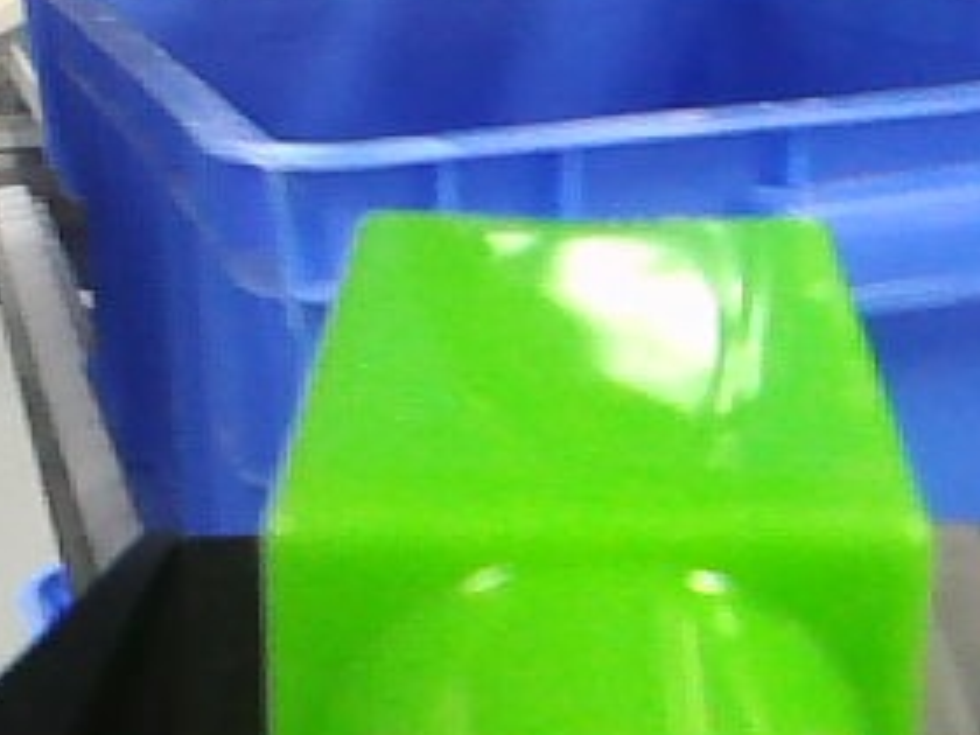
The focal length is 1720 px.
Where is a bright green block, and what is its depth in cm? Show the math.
Pixel: (603, 544)
Edges: (271, 640), (925, 640)
Apparent size = 925 - 271 = 654 px
Actual size ~ 3.2 cm
Distance from the camera = focal length * actual size / apparent size = 1720 * 3.2 / 654 = 8.4 cm
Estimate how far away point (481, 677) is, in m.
0.079
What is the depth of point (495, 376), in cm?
9.4
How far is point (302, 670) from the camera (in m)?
0.083
